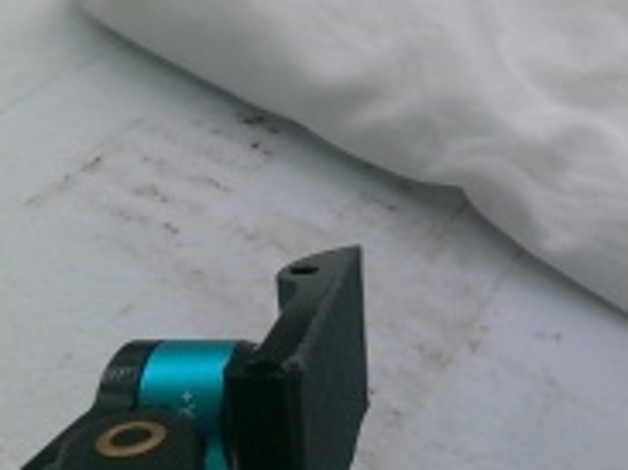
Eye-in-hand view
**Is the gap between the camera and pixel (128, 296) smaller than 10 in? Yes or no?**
Yes.

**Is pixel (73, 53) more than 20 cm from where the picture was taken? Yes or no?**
Yes.

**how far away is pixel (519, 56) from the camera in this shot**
24.6 cm.

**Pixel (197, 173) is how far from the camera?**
23.0 cm.

